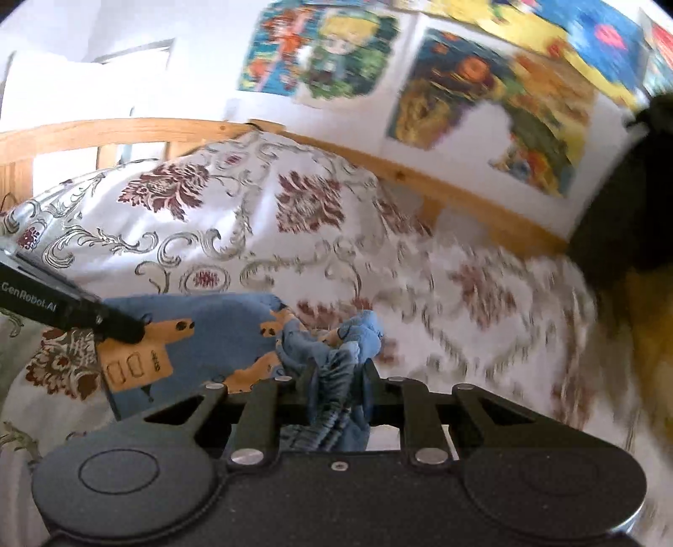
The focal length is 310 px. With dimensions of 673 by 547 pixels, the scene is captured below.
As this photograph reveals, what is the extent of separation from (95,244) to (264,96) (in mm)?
792

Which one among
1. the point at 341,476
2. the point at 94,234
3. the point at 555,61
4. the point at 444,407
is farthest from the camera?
the point at 555,61

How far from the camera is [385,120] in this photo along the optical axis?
780 millimetres

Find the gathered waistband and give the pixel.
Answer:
[332,396]

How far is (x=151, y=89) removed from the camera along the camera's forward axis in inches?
39.63

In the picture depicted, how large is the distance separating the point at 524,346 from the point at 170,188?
62.5 centimetres

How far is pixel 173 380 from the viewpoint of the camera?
0.610 ft

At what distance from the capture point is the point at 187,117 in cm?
99.5

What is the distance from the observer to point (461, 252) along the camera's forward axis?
61.0 centimetres

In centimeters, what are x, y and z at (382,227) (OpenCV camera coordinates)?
(8.0, -12.2, 60.4)

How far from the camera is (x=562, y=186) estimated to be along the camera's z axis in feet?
2.166

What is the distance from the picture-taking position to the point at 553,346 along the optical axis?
0.412 metres

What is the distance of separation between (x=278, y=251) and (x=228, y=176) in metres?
0.194

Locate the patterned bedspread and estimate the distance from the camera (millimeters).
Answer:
[236,236], 510 millimeters

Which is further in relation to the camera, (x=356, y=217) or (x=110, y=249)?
(x=356, y=217)

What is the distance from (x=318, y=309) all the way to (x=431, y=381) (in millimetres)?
191

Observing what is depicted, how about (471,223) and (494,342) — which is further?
(471,223)

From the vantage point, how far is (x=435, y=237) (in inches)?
27.65

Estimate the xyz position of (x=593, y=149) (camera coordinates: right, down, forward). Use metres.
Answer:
(0.687, -0.384, 0.583)
